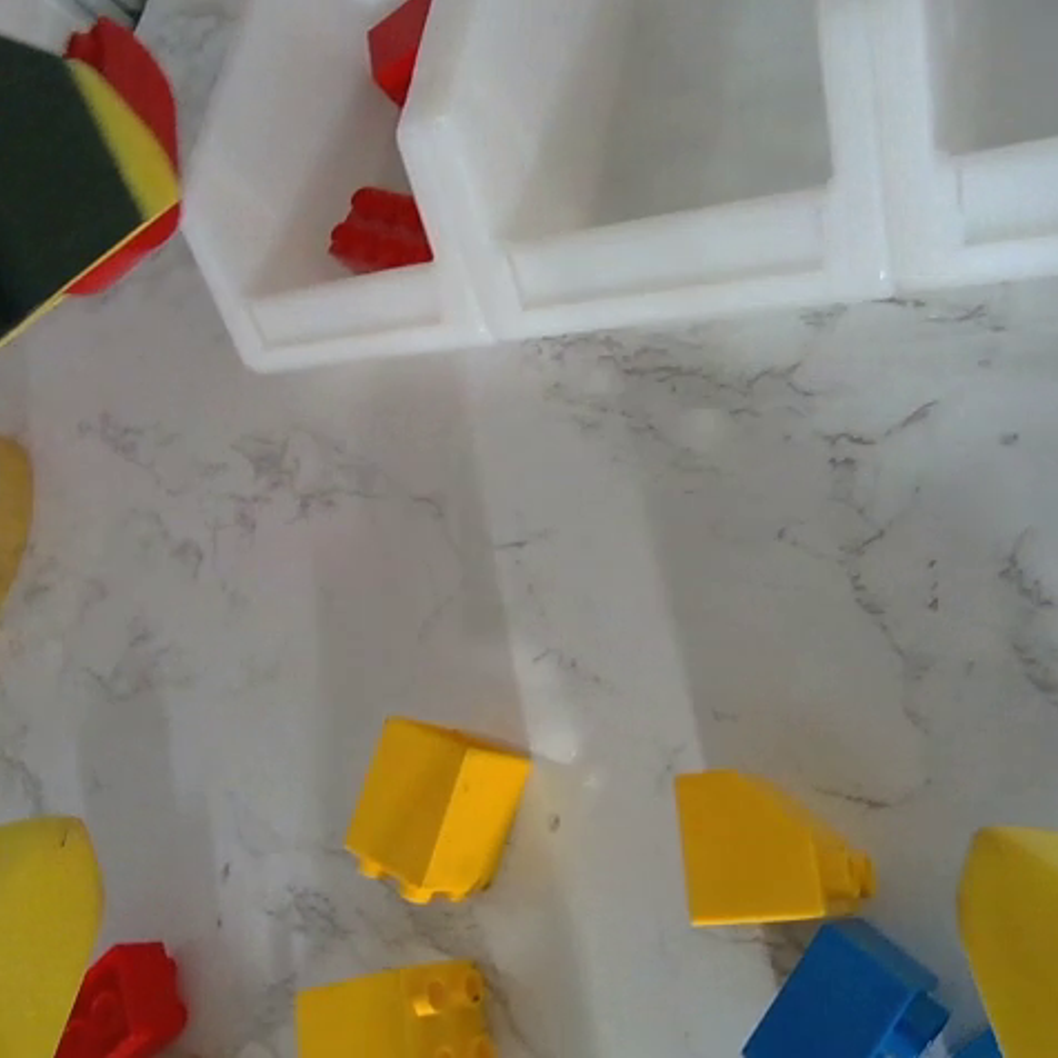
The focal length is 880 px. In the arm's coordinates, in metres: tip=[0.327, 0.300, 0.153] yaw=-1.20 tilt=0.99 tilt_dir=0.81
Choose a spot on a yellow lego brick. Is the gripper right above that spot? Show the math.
Yellow lego brick: pixel (763, 863)
Where the gripper would land: (819, 898)
Error right in the picture ≈ -0.011 m
Error up in the picture ≈ 0.008 m
Picture right, in the arm's axes = (cos(yaw), sin(yaw)) = (cos(-1.20), sin(-1.20)) = (0.362, -0.932)
Picture up, in the arm's axes = (-sin(yaw), cos(yaw)) = (0.932, 0.362)
Move = error right × picture right + error up × picture up = -0.011 × (0.362, -0.932) + 0.008 × (0.932, 0.362) = (0.003, 0.013) m
Goal = tip + move = (0.327, 0.300) + (0.003, 0.013) = (0.330, 0.313) m
Length of the move = √(0.003² + 0.013²) = 0.013 m
Lined up (within 0.02 m)? 0.013 < 0.02, so yes
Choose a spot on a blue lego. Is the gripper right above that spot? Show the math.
Blue lego: pixel (859, 1001)
Where the gripper would land: (819, 898)
Error right in the picture ≈ 0.005 m
Error up in the picture ≈ -0.018 m
Picture right, in the arm's axes = (cos(yaw), sin(yaw)) = (cos(-1.20), sin(-1.20)) = (0.362, -0.932)
Picture up, in the arm's axes = (-sin(yaw), cos(yaw)) = (0.932, 0.362)
Move = error right × picture right + error up × picture up = 0.005 × (0.362, -0.932) + (-0.018) × (0.932, 0.362) = (-0.015, -0.011) m
Goal = tip + move = (0.327, 0.300) + (-0.015, -0.011) = (0.312, 0.289) m
Length of the move = √((-0.015)² + (-0.011)²) = 0.019 m
Lined up (within 0.02 m)? 0.019 < 0.02, so yes
